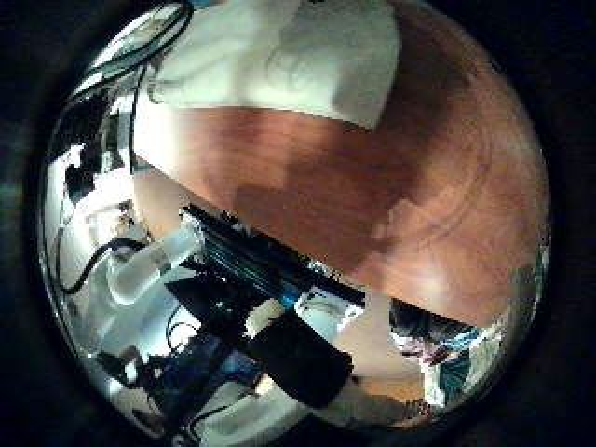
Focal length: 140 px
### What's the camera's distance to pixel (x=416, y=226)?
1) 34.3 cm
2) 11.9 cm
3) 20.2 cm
2

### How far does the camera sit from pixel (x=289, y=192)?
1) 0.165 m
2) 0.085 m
1

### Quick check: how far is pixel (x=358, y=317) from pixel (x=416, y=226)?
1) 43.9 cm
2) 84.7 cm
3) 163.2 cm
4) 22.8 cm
3

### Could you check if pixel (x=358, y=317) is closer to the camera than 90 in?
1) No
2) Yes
2

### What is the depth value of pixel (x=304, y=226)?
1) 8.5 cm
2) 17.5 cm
2

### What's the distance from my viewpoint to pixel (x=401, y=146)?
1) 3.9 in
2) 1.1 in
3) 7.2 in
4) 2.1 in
1

